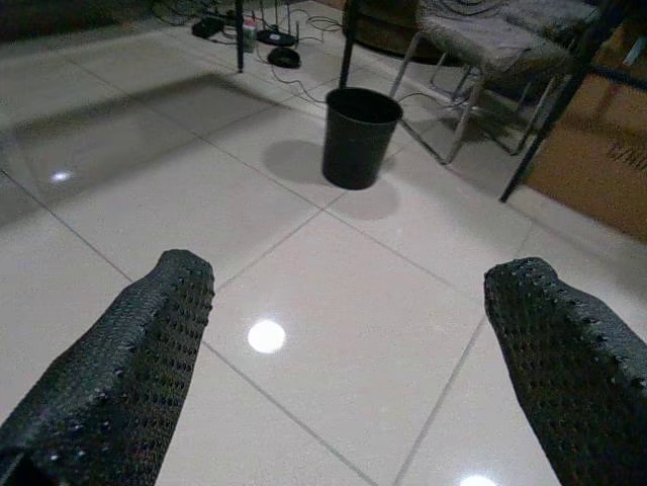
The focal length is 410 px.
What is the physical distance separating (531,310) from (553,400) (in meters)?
0.017

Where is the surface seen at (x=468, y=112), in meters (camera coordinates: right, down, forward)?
(0.491, -0.418, 1.385)

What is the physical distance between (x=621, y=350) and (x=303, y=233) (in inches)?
43.70

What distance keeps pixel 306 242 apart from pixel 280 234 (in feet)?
0.256

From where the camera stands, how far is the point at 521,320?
0.281 feet

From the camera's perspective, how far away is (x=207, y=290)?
0.328 ft

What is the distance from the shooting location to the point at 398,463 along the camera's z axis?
2.535 ft

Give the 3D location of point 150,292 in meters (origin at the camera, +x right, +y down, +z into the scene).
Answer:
(-0.032, 0.010, 0.075)

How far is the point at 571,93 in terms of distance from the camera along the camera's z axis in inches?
45.06

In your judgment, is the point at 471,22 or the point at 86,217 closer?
the point at 86,217

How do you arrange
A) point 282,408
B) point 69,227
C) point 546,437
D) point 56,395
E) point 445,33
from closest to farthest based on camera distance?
point 56,395, point 546,437, point 282,408, point 69,227, point 445,33

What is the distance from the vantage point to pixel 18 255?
3.221 ft

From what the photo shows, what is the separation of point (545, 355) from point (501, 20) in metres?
1.806

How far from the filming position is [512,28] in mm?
1471

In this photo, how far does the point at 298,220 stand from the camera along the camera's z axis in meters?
1.206

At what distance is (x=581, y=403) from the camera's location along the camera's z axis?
0.068m

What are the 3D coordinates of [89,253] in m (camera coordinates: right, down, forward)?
(-0.579, 0.042, 1.014)

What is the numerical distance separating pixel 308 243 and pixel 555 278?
1063 mm

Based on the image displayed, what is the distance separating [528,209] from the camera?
140.0 centimetres

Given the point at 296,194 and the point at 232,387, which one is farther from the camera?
the point at 296,194

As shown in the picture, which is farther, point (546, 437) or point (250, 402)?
point (250, 402)

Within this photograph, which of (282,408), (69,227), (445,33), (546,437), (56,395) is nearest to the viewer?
(56,395)
